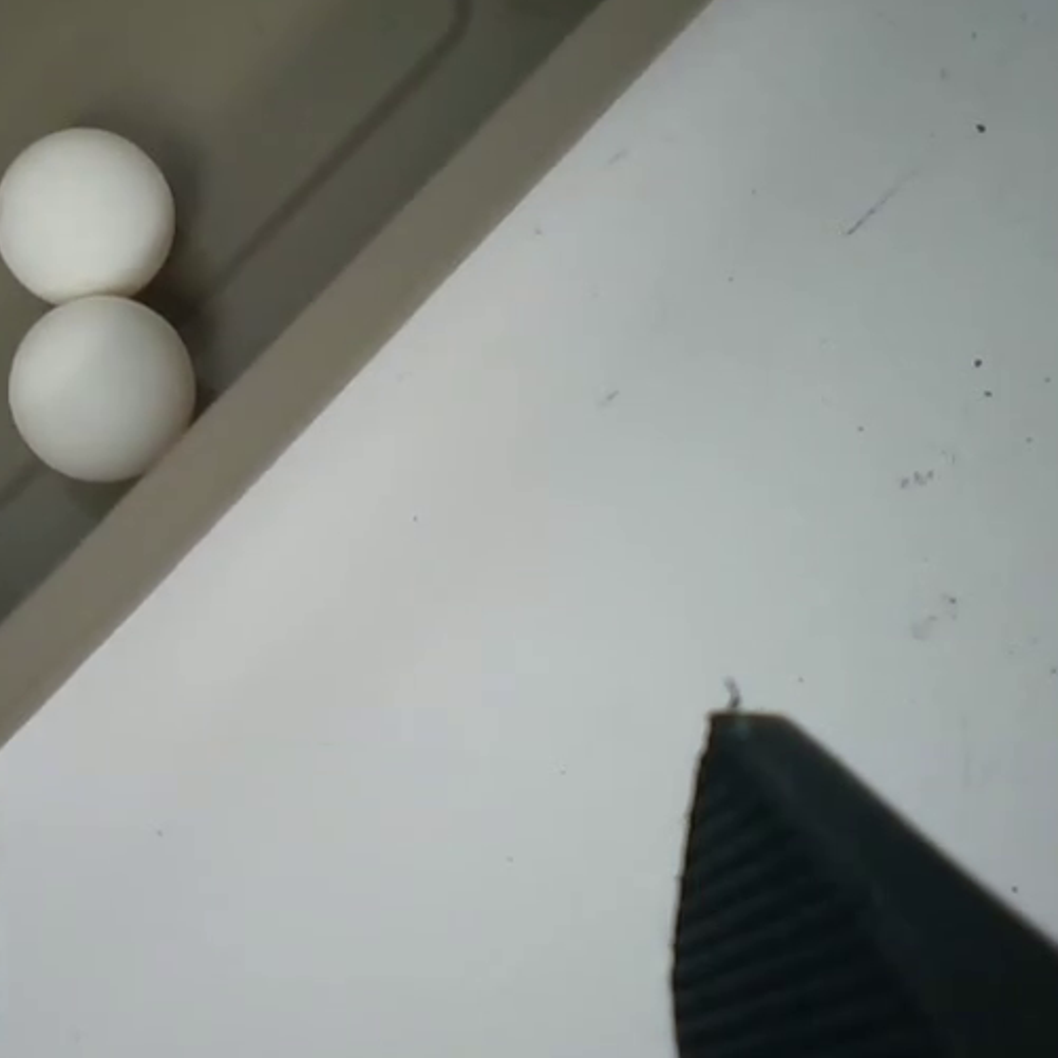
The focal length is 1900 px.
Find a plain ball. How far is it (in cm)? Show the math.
Position in the image: (104, 370)
Endpoints: (34, 452), (166, 321)
Span in the image = √((166 − 34)² + (452 − 321)²) = 186 px
Actual span ≈ 4.0 cm
Depth = focal length × actual span ÷ span in the image = 1900 × 4.0 ÷ 186 = 40.9 cm
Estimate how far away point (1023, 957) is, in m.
0.09
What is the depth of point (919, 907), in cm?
9.2
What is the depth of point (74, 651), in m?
0.30
